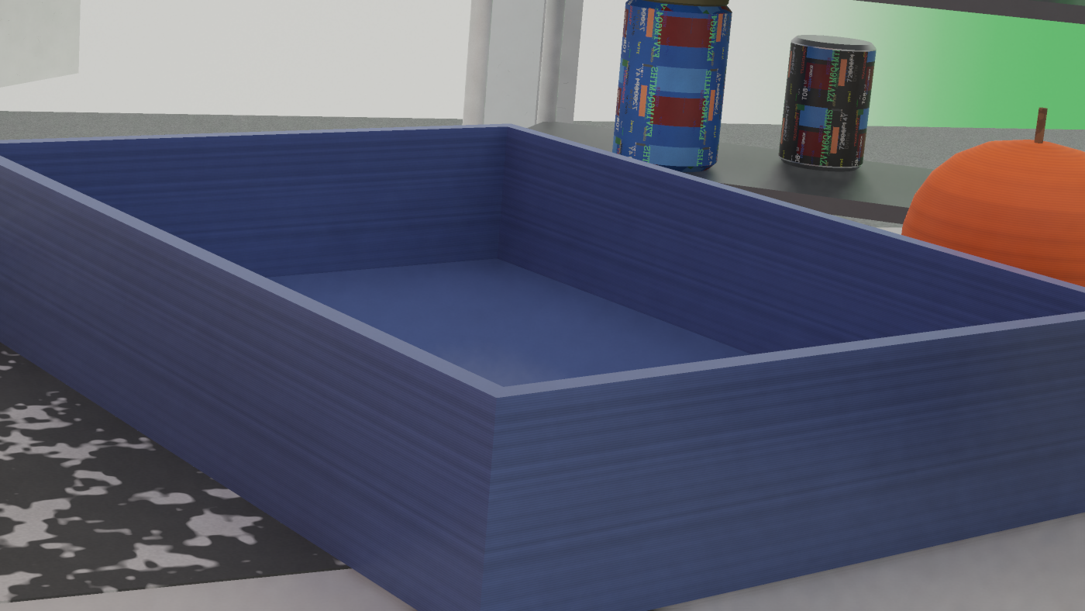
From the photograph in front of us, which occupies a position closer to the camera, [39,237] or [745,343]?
[39,237]

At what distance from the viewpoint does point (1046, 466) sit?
0.451 meters

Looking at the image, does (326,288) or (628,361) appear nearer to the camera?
(628,361)

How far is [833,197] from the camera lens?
1603 mm

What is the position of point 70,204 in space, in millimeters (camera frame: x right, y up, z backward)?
(-115, 25, -487)

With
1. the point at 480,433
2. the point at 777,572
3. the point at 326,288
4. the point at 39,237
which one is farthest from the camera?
the point at 326,288

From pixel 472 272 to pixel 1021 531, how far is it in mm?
240

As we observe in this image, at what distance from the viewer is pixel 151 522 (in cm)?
40.9

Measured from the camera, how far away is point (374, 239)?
0.633 metres

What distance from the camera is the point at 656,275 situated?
0.599m

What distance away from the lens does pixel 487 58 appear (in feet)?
5.453

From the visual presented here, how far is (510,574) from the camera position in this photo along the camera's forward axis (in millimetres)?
361

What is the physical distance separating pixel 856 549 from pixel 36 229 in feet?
0.735

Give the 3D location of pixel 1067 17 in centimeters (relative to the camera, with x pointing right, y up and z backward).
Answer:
(40.0, 21.9, -151.8)

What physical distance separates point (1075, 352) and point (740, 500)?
101mm

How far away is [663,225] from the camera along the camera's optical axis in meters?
0.595

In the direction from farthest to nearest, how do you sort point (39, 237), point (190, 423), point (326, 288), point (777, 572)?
1. point (326, 288)
2. point (39, 237)
3. point (190, 423)
4. point (777, 572)

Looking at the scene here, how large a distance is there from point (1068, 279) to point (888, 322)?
2.48 inches

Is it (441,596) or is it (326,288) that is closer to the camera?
(441,596)

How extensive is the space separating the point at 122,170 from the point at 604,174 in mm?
146

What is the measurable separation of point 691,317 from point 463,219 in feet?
0.328

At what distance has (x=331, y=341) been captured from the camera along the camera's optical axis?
39.3 cm

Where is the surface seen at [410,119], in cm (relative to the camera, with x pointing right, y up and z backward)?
(-35.1, 49.3, -529.2)
